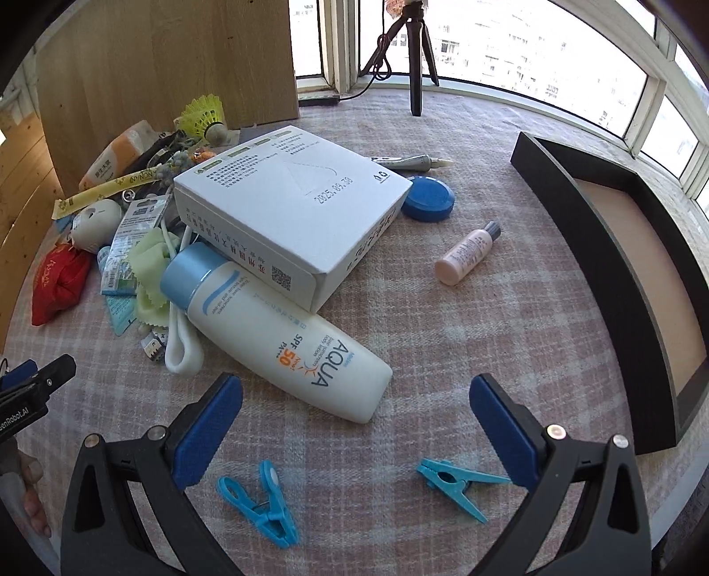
Can you tell how much farther the camera is from the spot at column 497, row 249 than from the spot at column 234, row 321? -> 6.9 centimeters
Estimate the distance from the camera to the spot at column 465, row 242. -> 17.6 centimeters
Which one is more distant from the lens: the spot at column 288, row 175 or the spot at column 288, row 371? -> the spot at column 288, row 175
What distance is there between the spot at column 309, row 268 and the spot at column 465, row 242? -> 11.4 centimeters
